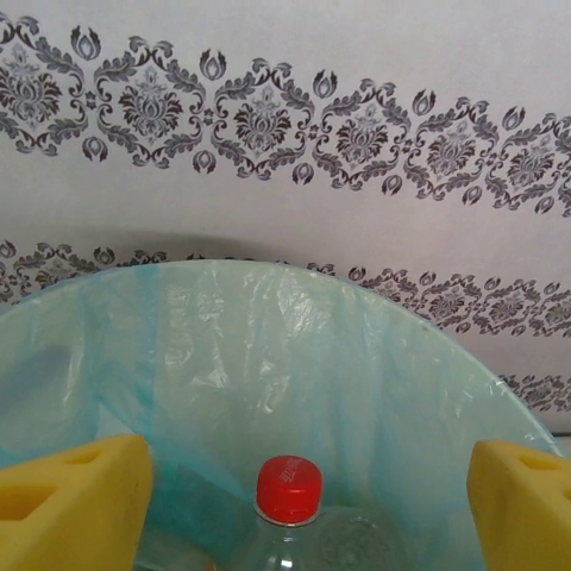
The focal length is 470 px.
What width must the gripper clear to close on the red cap at (289, 482)?
A) 6 centimetres B) 11 centimetres C) 3 centimetres
-> C) 3 centimetres
What depth would a depth sensor at the camera report for the pale teal bag at (239, 363)?
A) 25 centimetres B) 18 centimetres
-> A) 25 centimetres
What distance separates the red cap at (289, 482) from the camera?
A) 7 centimetres B) 21 centimetres C) 37 centimetres D) 12 centimetres
-> B) 21 centimetres
What's the distance from my viewpoint to the short red-labelled bottle at (300, 526)?
A) 43 centimetres B) 21 centimetres
-> B) 21 centimetres
